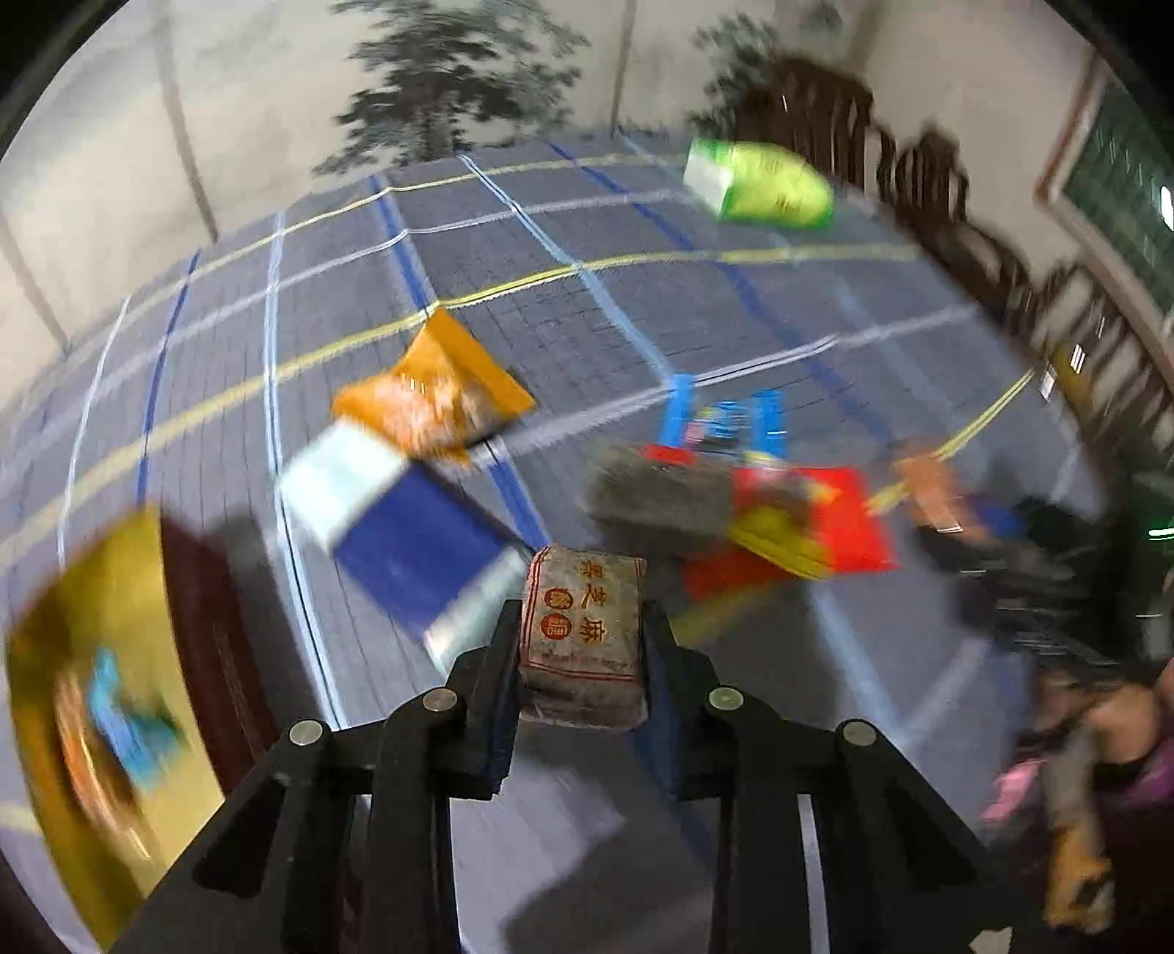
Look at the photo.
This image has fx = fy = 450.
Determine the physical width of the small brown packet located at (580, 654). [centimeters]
It measures about 2.8 centimeters.

